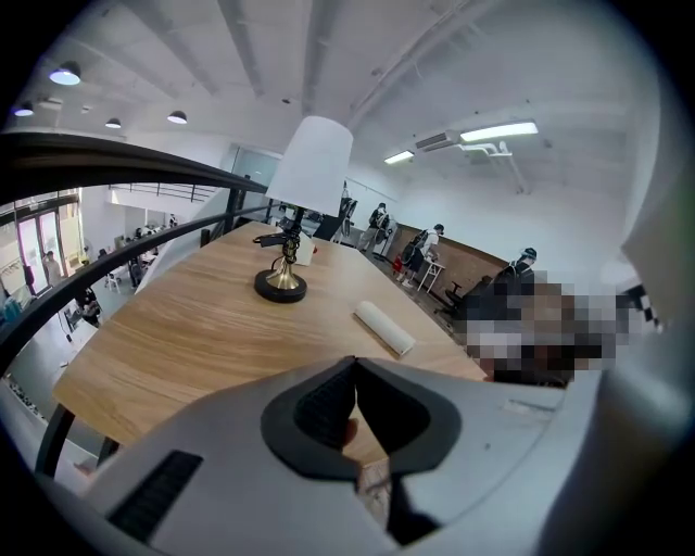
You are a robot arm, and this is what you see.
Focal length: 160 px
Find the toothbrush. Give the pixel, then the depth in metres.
Not visible
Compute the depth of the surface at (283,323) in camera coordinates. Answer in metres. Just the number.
0.30
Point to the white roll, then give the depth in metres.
(383,327), 0.37 m
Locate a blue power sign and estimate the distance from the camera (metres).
No blue power sign visible
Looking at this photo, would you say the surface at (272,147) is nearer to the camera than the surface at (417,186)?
Yes
